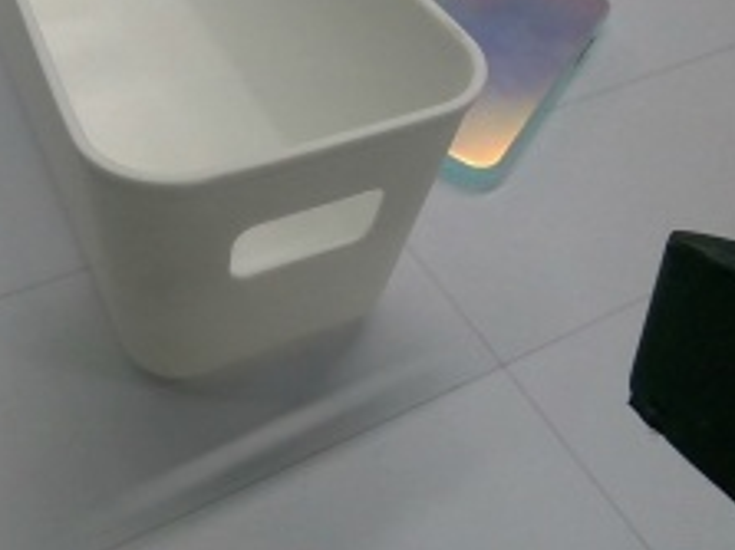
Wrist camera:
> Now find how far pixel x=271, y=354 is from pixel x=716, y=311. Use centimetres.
16 cm
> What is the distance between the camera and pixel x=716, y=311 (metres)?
0.09 m
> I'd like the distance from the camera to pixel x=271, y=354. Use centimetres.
23 cm
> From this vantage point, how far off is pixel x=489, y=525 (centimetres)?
21 cm
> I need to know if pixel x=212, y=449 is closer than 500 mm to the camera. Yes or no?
yes
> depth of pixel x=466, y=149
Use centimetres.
30 cm
